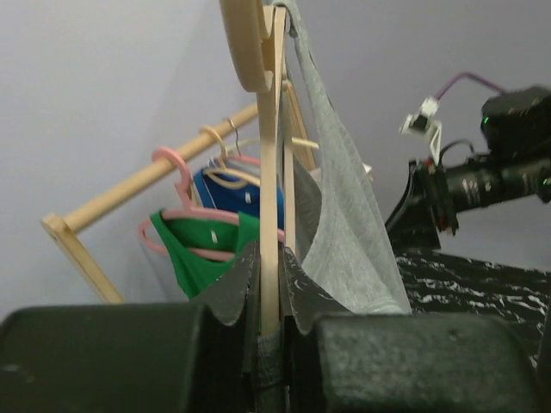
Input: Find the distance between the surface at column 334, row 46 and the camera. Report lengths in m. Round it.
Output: 0.89 m
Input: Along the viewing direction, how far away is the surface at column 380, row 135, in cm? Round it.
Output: 95 cm
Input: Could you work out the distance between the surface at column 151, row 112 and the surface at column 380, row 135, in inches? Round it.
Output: 24 in
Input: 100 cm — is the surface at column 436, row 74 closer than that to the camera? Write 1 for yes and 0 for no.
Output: 1
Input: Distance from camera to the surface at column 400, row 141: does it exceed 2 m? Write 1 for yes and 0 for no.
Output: 0
